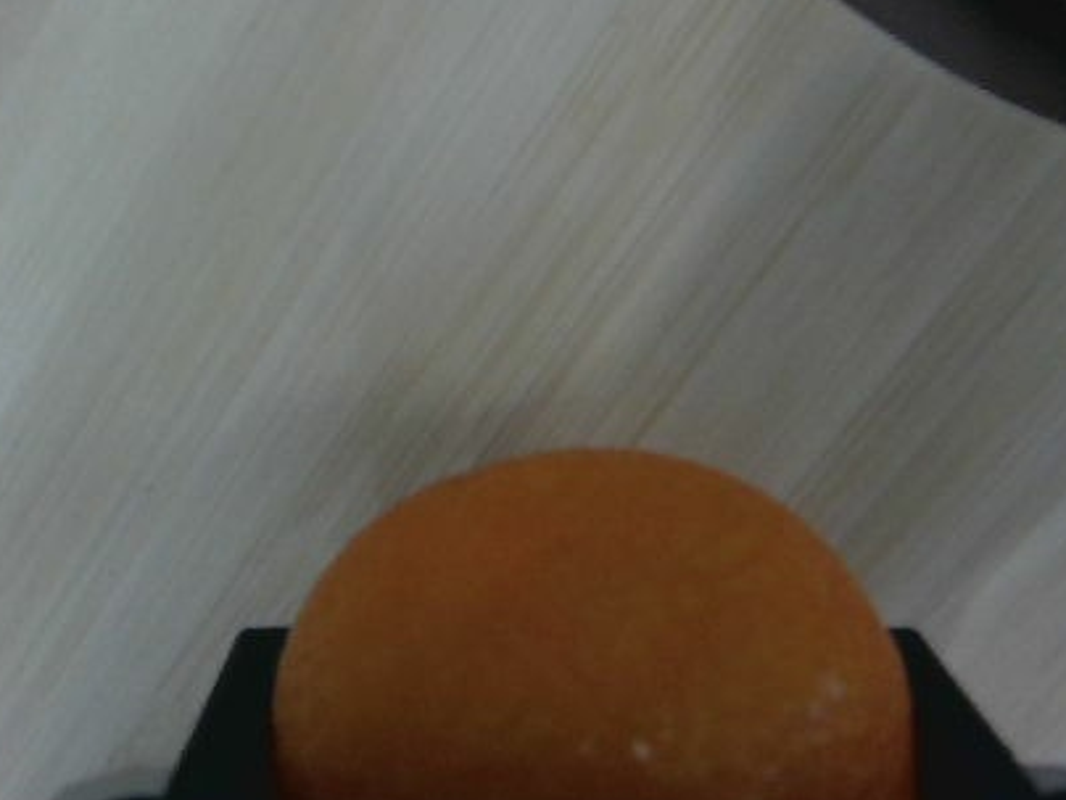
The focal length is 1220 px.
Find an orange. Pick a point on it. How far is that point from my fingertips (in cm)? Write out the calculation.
Where the fingertips would meet: at (569, 686), depth ≈ 16.0 cm
Orange: at (587, 664), depth ≈ 11.9 cm
Forward = object depth - fingertip depth = 11.9 - 16.0 = -4.1 cm
Right of the fingertips ≈ -0.2 cm
Down from the fingertips ≈ -1.7 cm
Straight-line distance = √(forward² + right² + down²) = √((-4.1)² + (-0.2)² + (-1.7)²) = 4.4 cm
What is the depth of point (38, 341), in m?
0.163
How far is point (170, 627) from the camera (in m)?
0.176
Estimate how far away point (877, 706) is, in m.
0.125
